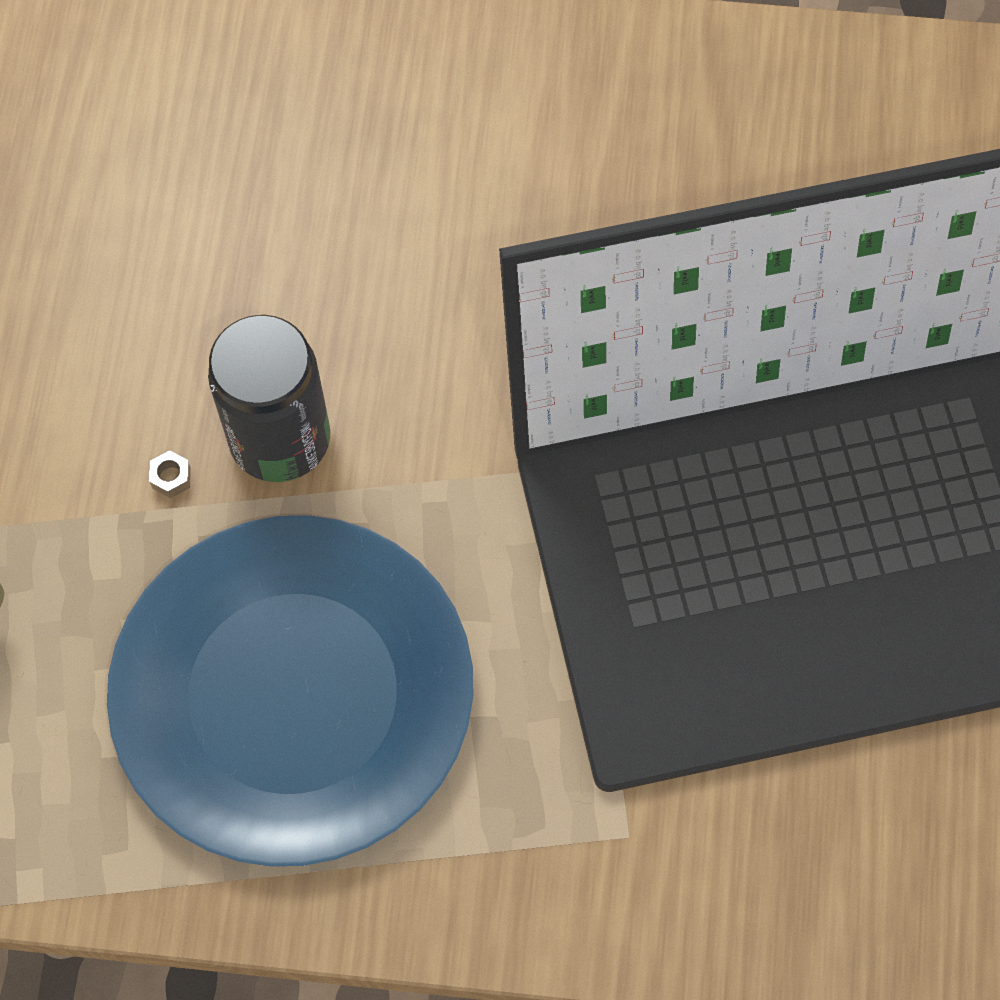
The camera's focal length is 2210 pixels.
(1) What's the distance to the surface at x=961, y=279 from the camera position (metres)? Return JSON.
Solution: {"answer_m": 1.43}
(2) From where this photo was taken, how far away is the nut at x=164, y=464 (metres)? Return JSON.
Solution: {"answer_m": 1.50}
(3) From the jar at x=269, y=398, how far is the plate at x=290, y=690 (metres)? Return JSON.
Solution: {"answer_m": 0.20}
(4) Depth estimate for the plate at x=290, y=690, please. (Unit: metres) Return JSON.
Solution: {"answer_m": 1.45}
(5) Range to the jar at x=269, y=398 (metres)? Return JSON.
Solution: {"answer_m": 1.39}
